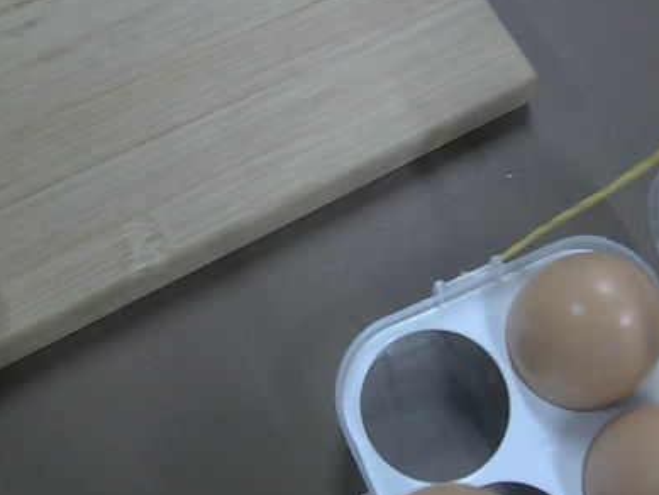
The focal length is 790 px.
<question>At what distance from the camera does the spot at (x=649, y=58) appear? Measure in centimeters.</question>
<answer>About 29.0 cm</answer>
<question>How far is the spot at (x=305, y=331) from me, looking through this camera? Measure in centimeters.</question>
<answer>About 26.0 cm</answer>
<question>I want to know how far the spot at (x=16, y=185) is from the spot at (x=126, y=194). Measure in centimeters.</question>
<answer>About 3.5 cm</answer>
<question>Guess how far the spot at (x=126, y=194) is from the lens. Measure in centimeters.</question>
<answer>About 25.8 cm</answer>
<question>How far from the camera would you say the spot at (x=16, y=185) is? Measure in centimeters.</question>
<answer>About 26.0 cm</answer>
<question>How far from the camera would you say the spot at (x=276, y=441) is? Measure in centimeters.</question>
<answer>About 24.9 cm</answer>
